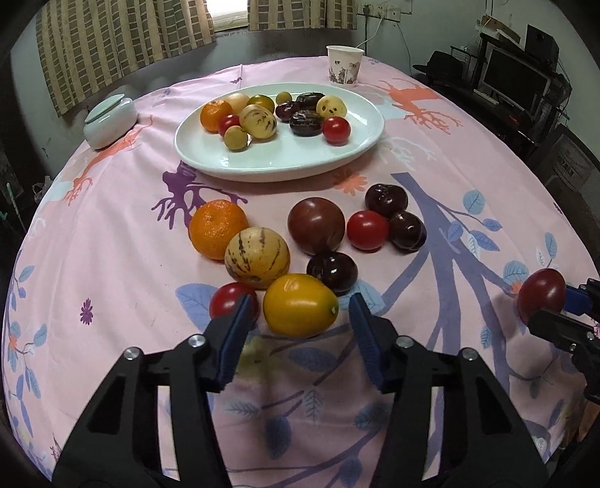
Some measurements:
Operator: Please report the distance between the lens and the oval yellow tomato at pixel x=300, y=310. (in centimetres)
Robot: Around 11.6 cm.
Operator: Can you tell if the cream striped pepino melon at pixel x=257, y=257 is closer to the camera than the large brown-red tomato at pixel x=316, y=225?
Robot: yes
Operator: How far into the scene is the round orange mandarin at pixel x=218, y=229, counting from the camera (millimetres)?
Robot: Approximately 151 mm.
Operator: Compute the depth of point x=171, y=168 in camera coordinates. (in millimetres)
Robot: Roughly 240 mm from the viewpoint.
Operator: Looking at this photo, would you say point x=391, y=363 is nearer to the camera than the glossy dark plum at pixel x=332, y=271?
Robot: yes
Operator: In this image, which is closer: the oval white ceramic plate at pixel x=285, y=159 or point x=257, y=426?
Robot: Point x=257, y=426 is nearer.
